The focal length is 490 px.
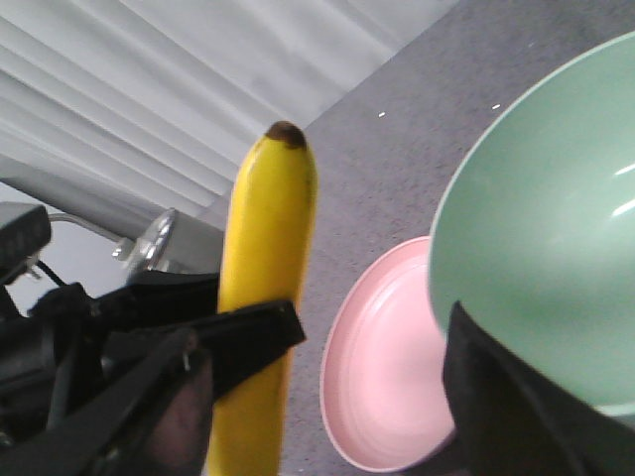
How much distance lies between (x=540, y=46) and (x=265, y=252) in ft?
1.382

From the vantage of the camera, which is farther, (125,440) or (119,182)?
(119,182)

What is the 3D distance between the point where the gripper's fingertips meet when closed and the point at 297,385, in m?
0.456

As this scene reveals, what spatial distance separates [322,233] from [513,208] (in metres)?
0.388

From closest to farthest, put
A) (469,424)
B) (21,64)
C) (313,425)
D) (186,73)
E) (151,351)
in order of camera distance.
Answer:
(469,424), (151,351), (313,425), (186,73), (21,64)

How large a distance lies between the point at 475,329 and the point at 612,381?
0.554 ft

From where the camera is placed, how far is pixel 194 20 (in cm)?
84.4

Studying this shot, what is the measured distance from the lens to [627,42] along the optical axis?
252 millimetres

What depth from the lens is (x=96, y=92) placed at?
1.083 m

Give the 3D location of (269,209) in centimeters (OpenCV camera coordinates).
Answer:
(-1.7, -0.6, 18.7)

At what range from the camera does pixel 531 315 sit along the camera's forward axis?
11.36 inches

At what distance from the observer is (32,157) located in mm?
1479

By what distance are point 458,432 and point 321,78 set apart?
0.834 meters

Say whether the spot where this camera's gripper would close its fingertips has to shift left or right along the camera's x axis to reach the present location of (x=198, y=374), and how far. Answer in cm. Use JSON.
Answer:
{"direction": "left", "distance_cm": 2.8}

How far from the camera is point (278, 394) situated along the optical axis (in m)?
0.205

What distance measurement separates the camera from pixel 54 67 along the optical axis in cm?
104.2

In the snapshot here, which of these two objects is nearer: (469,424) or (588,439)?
(588,439)

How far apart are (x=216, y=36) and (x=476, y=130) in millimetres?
545

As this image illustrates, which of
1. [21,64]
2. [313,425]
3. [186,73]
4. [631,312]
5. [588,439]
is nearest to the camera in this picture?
[588,439]

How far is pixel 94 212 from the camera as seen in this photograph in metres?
1.721

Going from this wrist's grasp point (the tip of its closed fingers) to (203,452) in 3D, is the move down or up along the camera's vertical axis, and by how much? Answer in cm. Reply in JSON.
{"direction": "down", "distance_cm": 2.0}

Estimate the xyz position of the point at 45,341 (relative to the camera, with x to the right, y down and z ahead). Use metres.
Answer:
(-0.100, 0.043, 0.183)

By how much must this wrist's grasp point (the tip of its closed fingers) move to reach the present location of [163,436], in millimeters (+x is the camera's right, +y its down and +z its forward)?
(-30, 6, -29)

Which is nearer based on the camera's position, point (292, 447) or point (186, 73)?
point (292, 447)

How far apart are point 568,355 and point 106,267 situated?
5.119ft

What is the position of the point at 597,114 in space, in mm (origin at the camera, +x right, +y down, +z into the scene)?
(166, -66, 288)

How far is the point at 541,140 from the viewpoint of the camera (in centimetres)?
30.6
